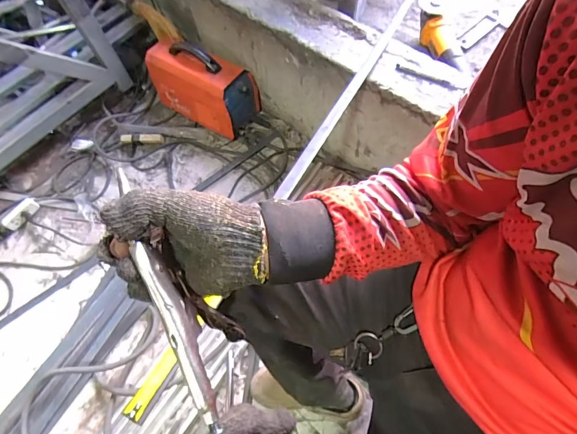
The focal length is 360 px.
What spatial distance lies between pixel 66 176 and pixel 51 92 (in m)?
0.260

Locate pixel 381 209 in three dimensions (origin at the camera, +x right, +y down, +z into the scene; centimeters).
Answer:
(8.5, -0.7, 33.3)

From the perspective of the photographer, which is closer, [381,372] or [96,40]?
[381,372]

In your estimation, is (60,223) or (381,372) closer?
(381,372)

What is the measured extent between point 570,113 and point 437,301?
21.7 centimetres

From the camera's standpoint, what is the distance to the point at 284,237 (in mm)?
297

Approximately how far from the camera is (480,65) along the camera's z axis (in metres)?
0.922

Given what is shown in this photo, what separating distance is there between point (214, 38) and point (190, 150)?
34.9 centimetres

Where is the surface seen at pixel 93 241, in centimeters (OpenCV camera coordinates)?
(-56.2, 6.9, 102.3)

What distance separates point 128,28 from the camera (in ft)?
3.863

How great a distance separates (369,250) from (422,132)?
52.3 cm

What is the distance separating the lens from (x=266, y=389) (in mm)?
814

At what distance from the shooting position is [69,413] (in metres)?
0.860

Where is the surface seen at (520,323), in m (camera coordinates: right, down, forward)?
(0.172, 0.079, 0.272)

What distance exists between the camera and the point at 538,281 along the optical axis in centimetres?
26.0

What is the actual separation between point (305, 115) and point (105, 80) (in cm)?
65.6

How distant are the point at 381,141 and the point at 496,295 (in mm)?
639

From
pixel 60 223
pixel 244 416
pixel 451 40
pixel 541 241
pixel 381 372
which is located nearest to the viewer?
pixel 541 241

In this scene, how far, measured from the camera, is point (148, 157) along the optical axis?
1.156 metres

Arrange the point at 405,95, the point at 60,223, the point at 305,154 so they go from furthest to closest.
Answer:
1. the point at 60,223
2. the point at 405,95
3. the point at 305,154

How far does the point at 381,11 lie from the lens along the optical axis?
3.344 feet

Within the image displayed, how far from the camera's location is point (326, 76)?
845 mm

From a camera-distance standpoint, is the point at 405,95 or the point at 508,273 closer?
the point at 508,273
